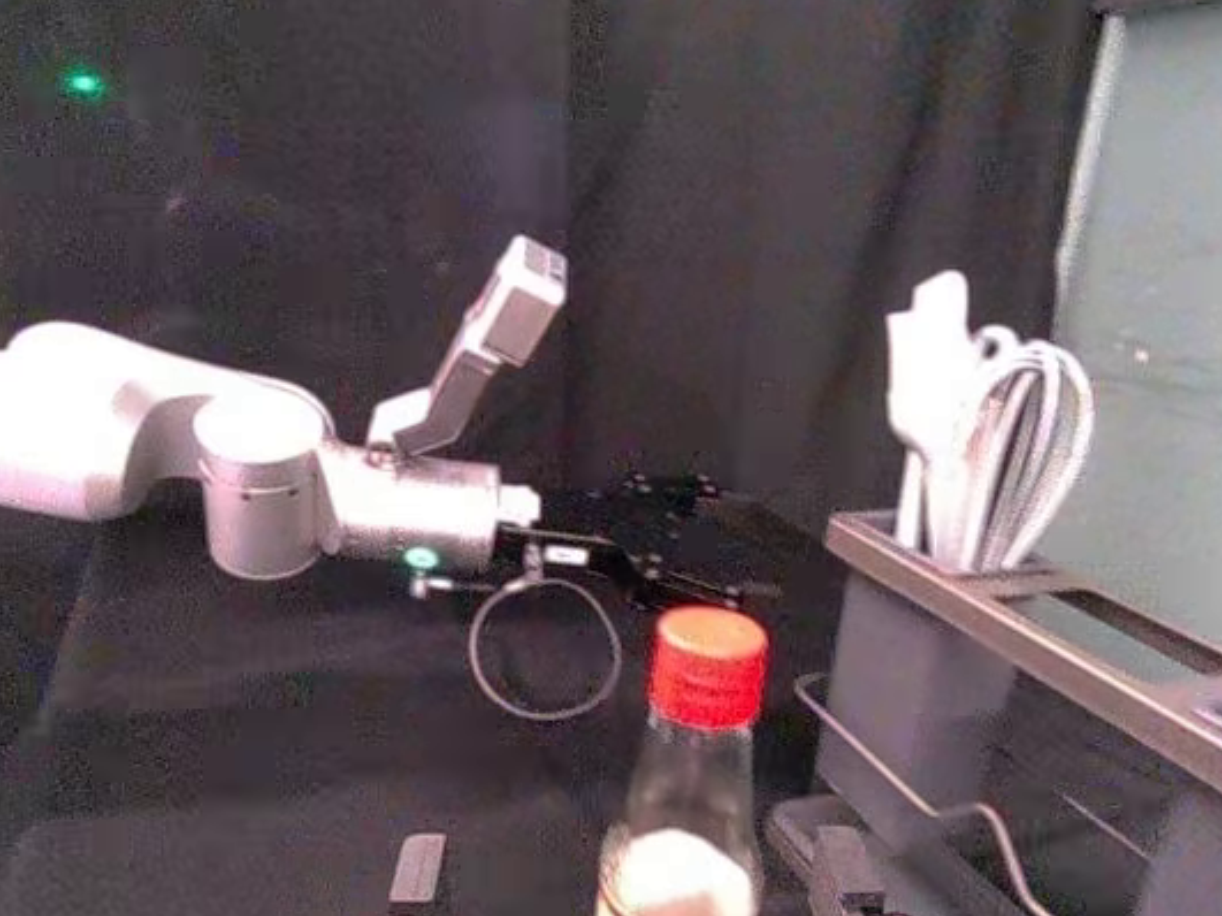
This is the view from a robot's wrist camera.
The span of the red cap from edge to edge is 3 cm.
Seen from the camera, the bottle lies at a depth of 24 cm.
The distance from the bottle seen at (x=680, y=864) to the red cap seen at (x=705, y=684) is 5 cm.
